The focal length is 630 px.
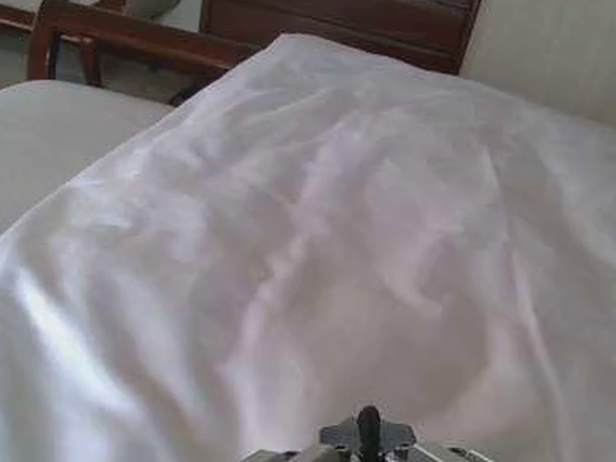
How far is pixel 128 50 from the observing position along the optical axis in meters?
1.353

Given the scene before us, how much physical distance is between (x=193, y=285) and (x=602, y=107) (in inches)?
123.25

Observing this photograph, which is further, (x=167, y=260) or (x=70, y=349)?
(x=167, y=260)

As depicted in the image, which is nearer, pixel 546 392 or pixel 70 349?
pixel 70 349

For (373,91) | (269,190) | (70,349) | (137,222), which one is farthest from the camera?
(373,91)

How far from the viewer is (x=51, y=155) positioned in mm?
1001

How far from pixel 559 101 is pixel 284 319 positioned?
3045 millimetres

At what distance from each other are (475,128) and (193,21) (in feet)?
7.609

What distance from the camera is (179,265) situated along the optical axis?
1.438 feet

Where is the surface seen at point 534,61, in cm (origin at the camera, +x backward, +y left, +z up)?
(-304.9, -108.1, 80.7)

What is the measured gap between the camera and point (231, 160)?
670mm

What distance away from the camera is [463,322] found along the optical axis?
45.3cm

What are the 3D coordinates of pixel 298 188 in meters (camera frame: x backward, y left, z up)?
(-0.633, 0.009, 0.041)

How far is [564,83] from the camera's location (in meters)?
3.067

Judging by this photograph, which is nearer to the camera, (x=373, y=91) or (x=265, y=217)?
(x=265, y=217)

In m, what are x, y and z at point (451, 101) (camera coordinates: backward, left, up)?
(-1.078, -0.242, 0.218)

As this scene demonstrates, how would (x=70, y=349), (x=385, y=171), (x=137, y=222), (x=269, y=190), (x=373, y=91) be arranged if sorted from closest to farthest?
(x=70, y=349) → (x=137, y=222) → (x=269, y=190) → (x=385, y=171) → (x=373, y=91)

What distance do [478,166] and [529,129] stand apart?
313 mm

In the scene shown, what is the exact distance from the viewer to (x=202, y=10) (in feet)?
8.982

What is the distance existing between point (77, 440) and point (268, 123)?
22.41 inches

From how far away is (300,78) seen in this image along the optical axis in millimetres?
1031

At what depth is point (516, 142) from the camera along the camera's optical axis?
3.105ft

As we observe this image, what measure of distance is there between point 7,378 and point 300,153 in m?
0.465
